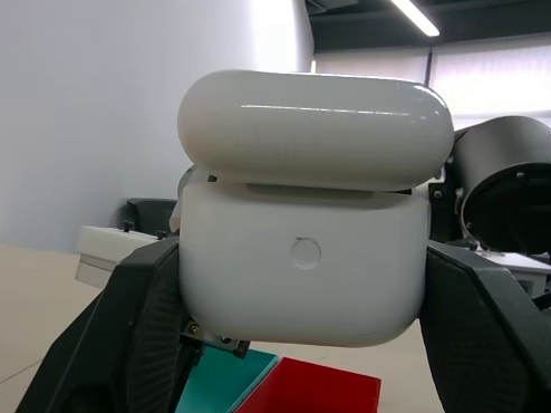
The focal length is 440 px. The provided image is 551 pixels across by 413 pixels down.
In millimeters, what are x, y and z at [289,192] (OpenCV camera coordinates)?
(3, -3, 86)

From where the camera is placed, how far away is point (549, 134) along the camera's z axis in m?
0.252

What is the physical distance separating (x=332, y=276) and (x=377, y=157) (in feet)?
0.077

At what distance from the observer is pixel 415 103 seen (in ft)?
0.251

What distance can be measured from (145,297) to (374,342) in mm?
44

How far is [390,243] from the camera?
8.3 centimetres

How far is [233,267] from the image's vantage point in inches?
3.29

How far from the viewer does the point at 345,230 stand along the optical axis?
8.3 cm

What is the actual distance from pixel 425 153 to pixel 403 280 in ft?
0.079

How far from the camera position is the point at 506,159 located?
239 mm

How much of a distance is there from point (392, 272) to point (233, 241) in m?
0.030

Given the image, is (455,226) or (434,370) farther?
(455,226)

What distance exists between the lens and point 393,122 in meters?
0.075

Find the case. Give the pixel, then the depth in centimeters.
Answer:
(305, 261), 8.4 centimeters

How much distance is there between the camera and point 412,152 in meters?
0.076

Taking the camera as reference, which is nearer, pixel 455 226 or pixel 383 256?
pixel 383 256

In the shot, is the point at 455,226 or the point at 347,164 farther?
the point at 455,226

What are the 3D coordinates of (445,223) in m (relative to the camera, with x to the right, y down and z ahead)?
(0.103, 0.011, 0.268)
